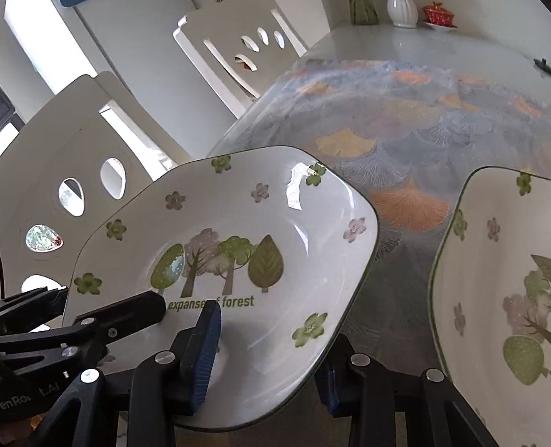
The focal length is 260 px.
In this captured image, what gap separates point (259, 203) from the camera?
17.9cm

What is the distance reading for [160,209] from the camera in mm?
194

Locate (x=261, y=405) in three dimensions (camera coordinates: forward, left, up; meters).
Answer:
(0.074, 0.004, -0.064)

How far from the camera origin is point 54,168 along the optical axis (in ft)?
0.696

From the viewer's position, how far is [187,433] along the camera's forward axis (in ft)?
0.347

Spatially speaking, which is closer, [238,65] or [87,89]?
[87,89]

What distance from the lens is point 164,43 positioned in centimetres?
69.2

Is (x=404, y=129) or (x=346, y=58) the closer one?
(x=404, y=129)

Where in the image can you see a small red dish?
(438,16)

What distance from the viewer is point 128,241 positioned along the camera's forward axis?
178 millimetres

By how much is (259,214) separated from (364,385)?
0.130m

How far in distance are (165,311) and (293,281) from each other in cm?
8.4

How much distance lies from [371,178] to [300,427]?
172mm

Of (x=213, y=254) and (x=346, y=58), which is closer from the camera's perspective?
(x=213, y=254)

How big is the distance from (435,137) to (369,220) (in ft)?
0.496

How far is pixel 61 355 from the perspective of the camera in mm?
59

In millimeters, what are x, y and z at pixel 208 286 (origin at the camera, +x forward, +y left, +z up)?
(153, 41, -39)

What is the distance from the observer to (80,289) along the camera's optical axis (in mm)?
133

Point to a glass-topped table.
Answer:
(422, 124)

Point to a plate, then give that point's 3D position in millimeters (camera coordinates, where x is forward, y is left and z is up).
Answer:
(238,266), at (156, 23, -26)
